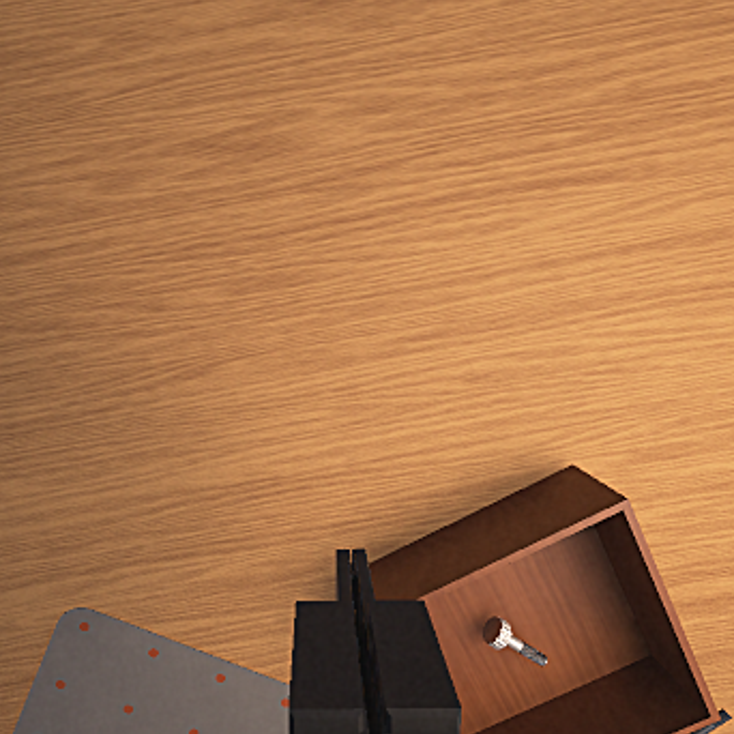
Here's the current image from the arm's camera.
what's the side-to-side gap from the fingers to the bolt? 80 mm to the right.
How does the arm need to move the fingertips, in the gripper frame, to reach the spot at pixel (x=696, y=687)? 161 mm to the right, 85 mm down, 50 mm forward.
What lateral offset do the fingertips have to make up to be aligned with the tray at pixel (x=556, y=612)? 114 mm to the right.
